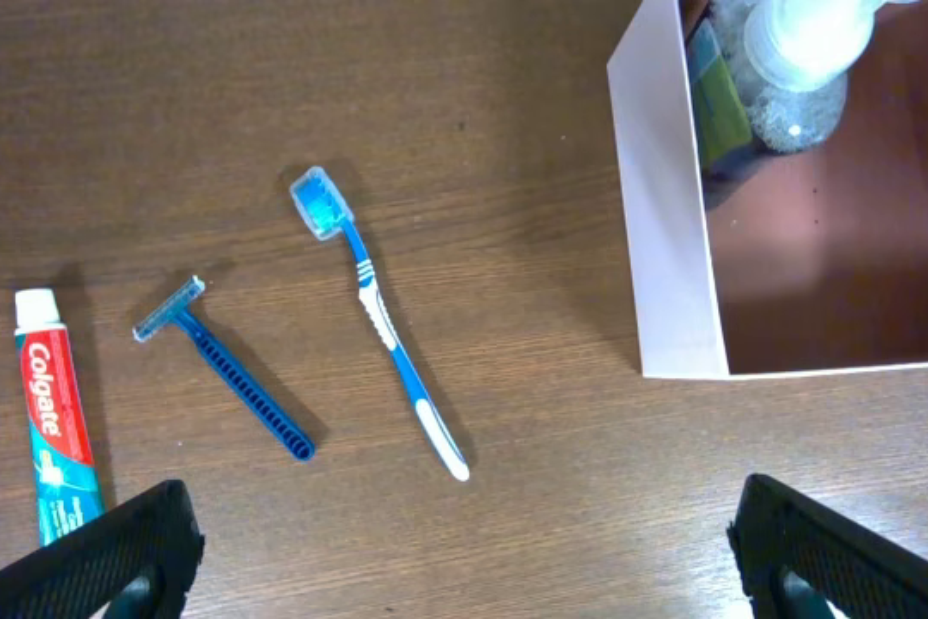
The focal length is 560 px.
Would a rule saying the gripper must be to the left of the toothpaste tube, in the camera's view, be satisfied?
no
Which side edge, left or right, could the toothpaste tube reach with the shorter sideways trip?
left
